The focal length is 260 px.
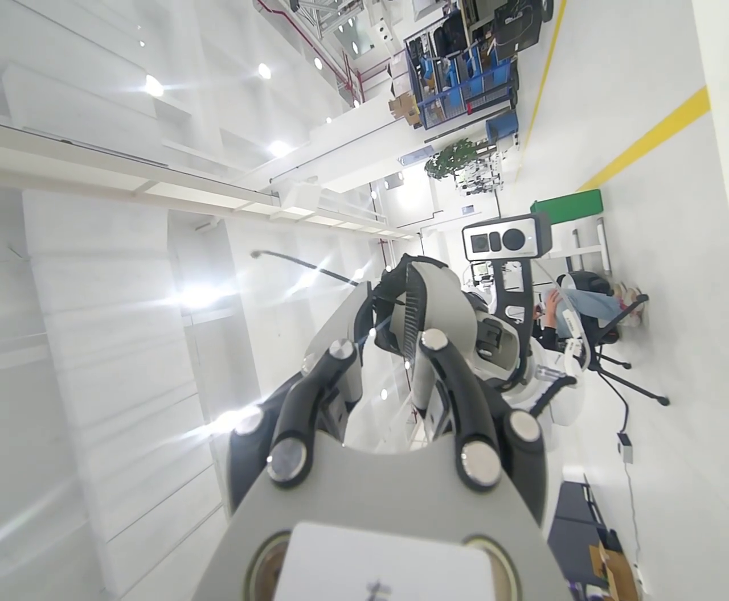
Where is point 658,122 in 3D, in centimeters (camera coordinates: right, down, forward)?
(141.9, -83.1, 132.2)

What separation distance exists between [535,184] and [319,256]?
455.2cm

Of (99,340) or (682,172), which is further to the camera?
(99,340)

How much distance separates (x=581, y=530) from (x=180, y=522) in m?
5.151

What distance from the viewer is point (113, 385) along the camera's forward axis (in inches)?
119.87

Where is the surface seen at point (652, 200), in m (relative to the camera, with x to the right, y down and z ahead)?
(1.544, -0.467, 1.471)

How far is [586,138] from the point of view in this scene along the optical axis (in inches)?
83.58

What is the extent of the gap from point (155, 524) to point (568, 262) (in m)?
5.938

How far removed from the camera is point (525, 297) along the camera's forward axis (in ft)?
0.743

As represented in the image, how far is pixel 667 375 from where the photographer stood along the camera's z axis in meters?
1.605

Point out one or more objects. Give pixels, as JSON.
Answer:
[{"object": "zip tie", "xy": [295, 263]}]

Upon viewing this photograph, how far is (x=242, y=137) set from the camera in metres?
4.394

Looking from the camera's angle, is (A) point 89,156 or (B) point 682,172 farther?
(A) point 89,156

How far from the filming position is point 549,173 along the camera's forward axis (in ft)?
10.348

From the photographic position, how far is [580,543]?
3055 mm

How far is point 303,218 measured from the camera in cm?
580.9

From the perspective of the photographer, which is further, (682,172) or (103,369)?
(103,369)

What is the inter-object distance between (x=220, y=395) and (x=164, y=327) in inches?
51.49
